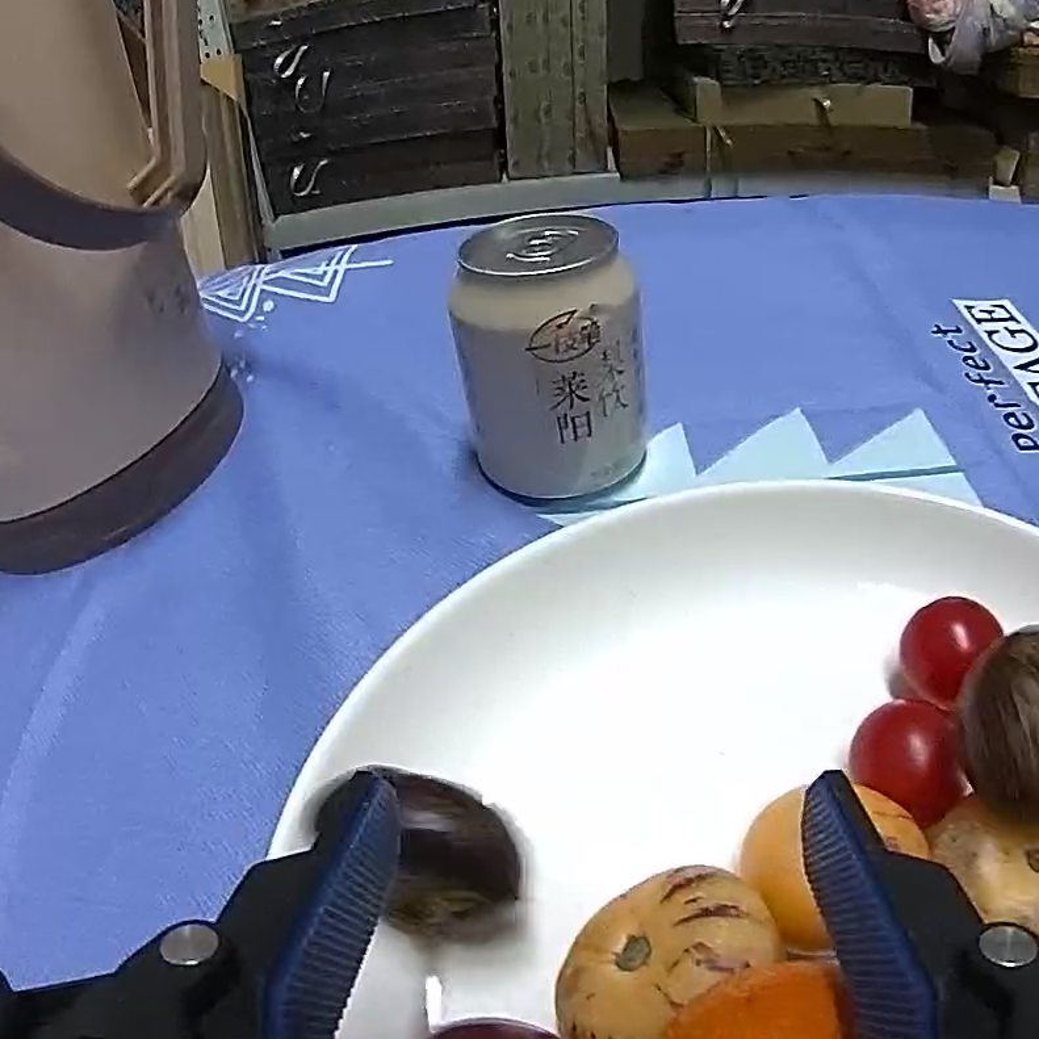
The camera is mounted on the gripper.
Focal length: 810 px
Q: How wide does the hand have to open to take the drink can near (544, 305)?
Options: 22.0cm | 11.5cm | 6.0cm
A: 6.0cm
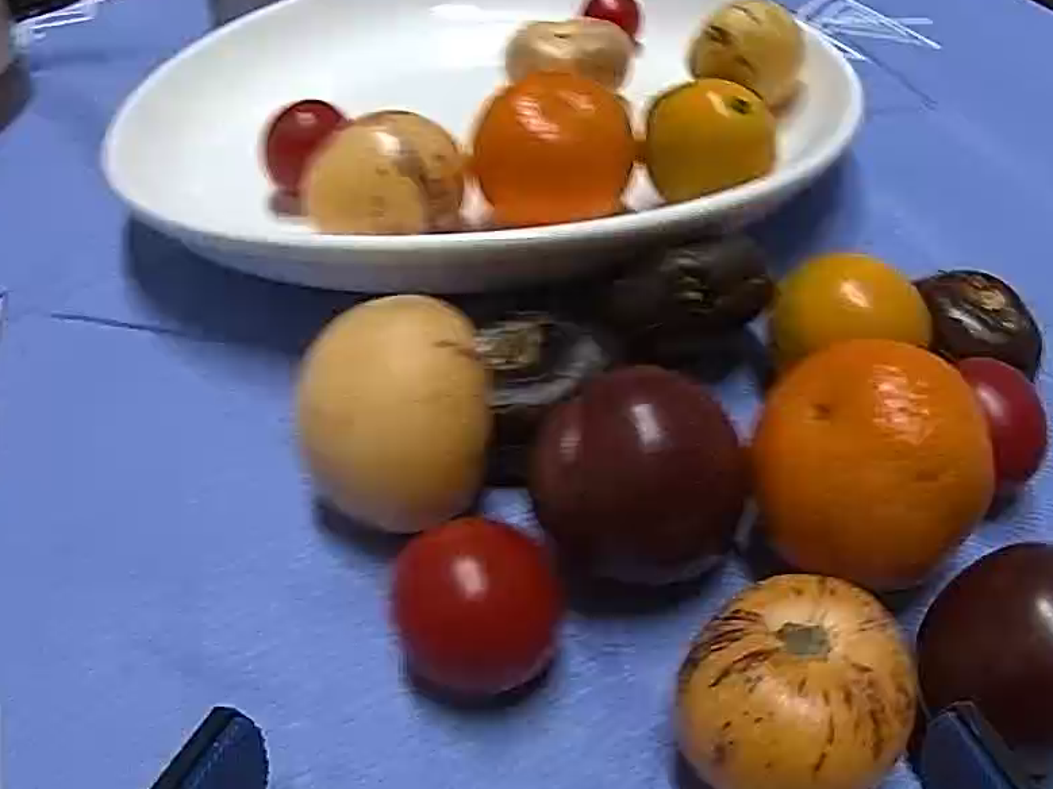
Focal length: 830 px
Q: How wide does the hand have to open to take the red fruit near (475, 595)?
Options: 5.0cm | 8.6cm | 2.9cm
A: 2.9cm
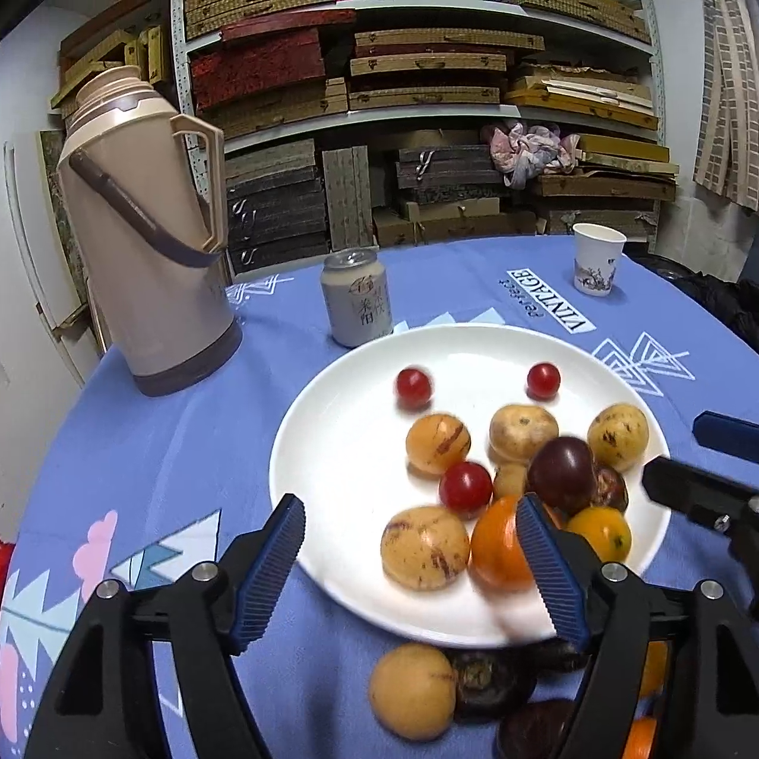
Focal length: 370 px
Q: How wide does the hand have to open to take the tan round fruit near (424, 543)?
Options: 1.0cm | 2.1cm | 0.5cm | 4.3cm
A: 4.3cm
